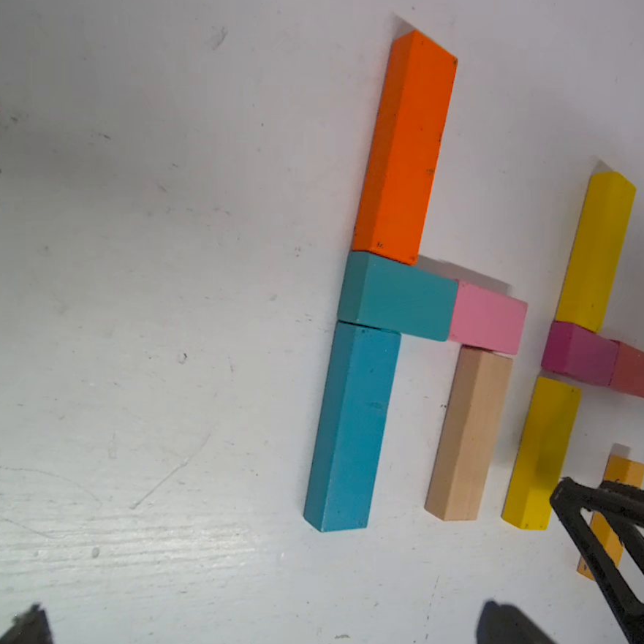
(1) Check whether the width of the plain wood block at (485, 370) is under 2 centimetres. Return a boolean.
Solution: False
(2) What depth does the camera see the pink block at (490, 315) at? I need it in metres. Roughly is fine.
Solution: Approximately 0.26 metres.
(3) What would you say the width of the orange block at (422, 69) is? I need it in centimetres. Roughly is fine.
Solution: Approximately 3 centimetres.
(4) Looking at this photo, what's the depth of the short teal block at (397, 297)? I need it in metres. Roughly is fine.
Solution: 0.22 metres, roughly.
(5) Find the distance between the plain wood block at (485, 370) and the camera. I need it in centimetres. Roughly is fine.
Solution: It's 26 centimetres away.
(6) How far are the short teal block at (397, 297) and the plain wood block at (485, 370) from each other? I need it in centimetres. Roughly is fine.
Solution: Best guess: 8 centimetres.
